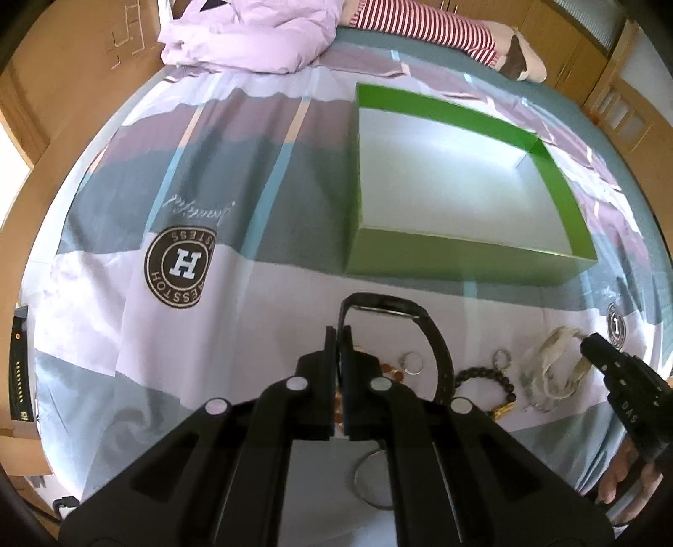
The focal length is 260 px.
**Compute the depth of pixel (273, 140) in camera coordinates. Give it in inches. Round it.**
11 inches

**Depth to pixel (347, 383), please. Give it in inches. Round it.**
3 inches

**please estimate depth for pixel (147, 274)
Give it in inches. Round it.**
7 inches

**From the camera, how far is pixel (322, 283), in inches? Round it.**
8 inches

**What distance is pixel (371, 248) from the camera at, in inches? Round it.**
7 inches

